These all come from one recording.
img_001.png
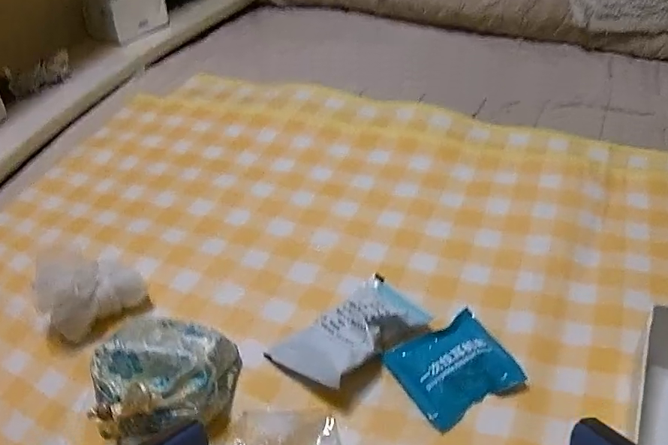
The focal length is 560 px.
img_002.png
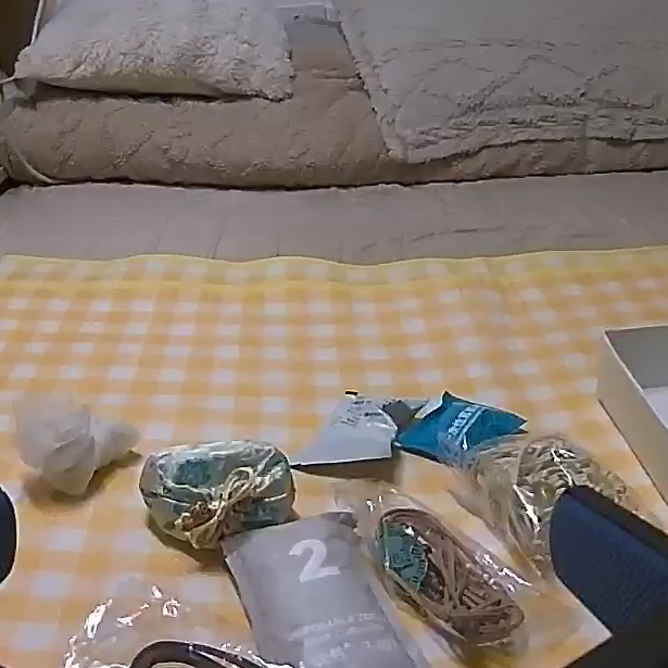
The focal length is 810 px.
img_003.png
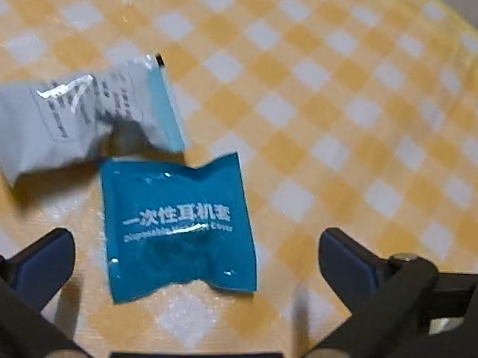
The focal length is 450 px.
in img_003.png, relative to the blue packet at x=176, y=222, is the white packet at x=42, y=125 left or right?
left
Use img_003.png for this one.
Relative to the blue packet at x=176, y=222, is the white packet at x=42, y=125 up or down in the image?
up
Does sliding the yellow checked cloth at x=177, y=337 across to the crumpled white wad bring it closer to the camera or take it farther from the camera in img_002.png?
closer
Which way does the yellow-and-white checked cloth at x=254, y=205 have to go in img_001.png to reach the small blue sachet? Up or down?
down
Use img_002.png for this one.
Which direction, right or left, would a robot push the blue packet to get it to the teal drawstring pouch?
left
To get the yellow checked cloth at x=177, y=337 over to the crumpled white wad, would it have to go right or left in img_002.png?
left
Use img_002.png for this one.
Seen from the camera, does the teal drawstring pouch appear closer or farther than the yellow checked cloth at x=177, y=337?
closer
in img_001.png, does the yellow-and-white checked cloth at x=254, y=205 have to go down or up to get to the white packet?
down
